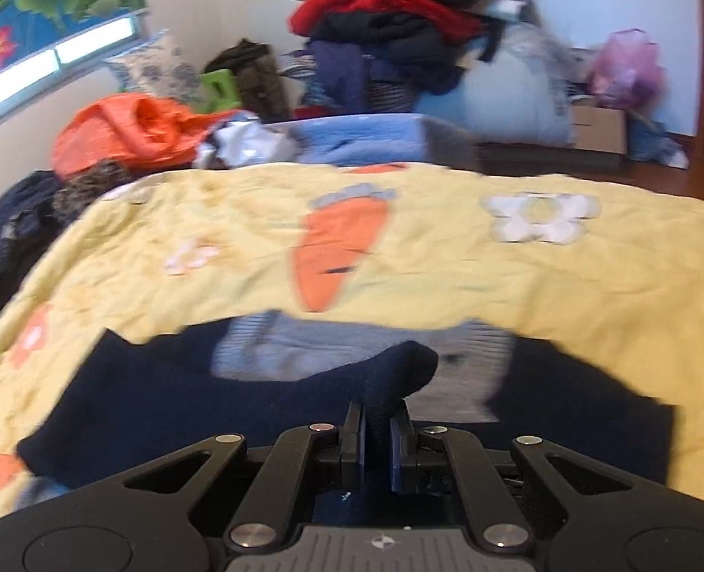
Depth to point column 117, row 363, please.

roughly 31.6 centimetres

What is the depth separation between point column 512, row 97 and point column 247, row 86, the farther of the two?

roughly 81.7 centimetres

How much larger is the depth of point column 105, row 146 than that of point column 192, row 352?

roughly 41.1 centimetres

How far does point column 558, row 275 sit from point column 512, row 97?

roughly 129.7 centimetres

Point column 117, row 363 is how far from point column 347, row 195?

roughly 29.6 centimetres

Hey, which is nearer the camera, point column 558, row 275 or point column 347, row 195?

point column 558, row 275

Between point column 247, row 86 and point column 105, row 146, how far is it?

roughly 162.9 centimetres

